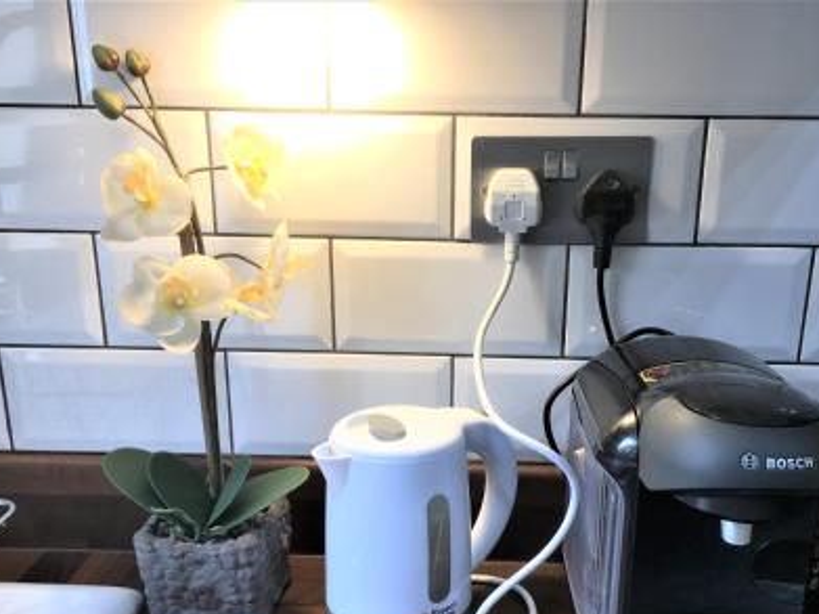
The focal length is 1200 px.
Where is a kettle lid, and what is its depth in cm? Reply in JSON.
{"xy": [396, 432], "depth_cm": 83.7}
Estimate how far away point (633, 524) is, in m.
0.773
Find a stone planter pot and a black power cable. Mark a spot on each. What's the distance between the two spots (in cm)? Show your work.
Stone planter pot: pixel (216, 575), depth ≈ 86.3 cm
Black power cable: pixel (604, 229), depth ≈ 91.6 cm
Difference across the image ≈ 38.3 cm
Depth difference = 91.6 - 86.3 = 5.3 cm
Total distance = √(difference across the image² + depth difference²) = √(38.3² + 5.3²) = 38.7 cm
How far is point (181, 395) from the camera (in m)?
0.989
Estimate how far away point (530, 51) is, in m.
0.900
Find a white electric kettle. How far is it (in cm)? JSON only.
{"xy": [409, 524], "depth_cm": 82.8}
